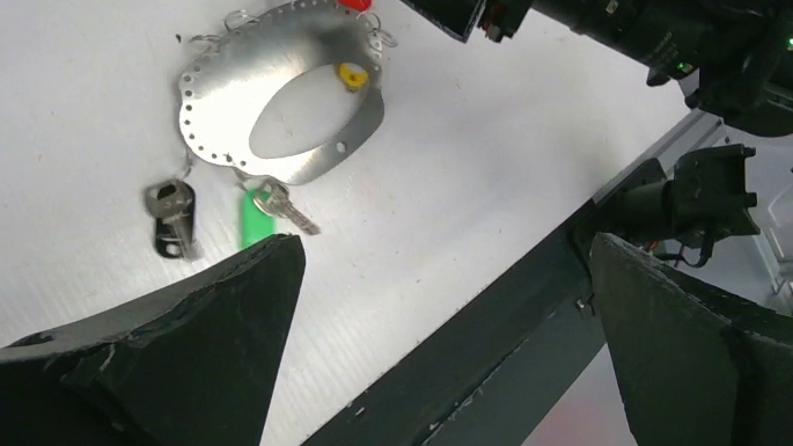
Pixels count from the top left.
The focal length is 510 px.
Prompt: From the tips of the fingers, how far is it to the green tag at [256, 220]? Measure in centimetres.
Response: 23.7 cm

